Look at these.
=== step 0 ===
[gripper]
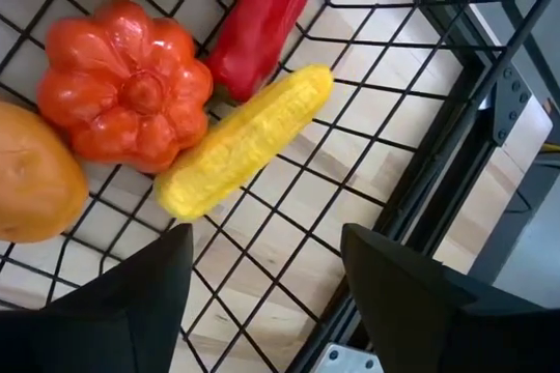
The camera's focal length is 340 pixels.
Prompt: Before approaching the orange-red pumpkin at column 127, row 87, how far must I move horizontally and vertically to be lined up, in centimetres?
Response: left: 6.1cm / up: 4.4cm

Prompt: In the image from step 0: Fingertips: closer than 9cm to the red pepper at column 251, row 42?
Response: no

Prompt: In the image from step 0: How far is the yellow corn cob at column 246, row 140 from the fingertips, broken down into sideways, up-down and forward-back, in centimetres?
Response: left: 0.9cm / up: 1.4cm / forward: 8.3cm

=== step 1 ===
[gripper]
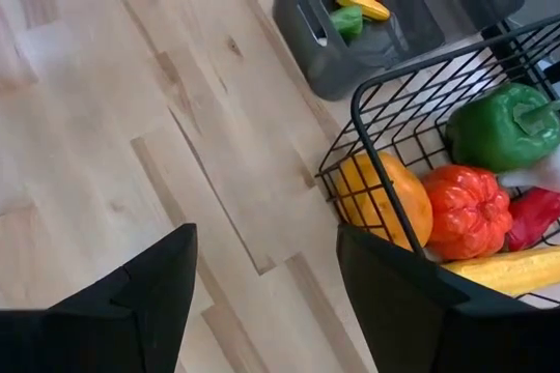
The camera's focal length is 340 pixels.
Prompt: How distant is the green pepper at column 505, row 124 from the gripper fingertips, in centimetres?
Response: 27.3cm

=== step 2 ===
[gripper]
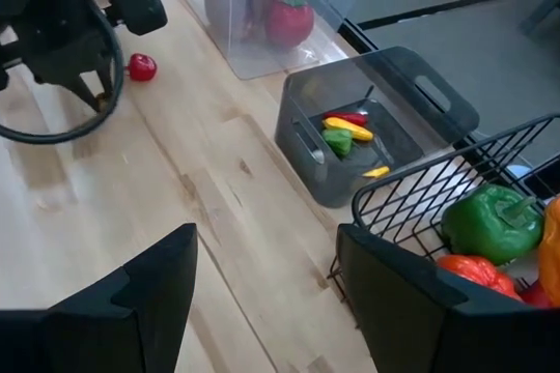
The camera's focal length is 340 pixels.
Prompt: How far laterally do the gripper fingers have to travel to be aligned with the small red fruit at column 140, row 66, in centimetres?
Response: left: 13.7cm

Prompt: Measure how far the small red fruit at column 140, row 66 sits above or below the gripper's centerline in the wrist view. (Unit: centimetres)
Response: up: 4.6cm

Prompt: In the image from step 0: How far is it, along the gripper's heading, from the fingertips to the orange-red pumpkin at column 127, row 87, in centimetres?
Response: 5.4cm

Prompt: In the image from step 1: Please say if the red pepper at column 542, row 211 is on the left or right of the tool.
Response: right

